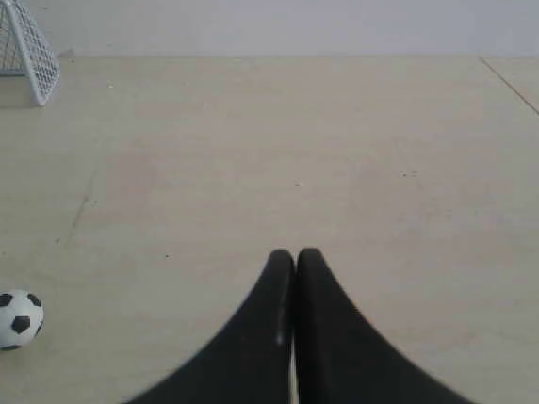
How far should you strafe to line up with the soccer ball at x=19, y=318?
165 millimeters left
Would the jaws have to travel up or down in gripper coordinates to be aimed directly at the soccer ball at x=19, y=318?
down
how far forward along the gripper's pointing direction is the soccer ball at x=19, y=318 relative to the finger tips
129 millimeters
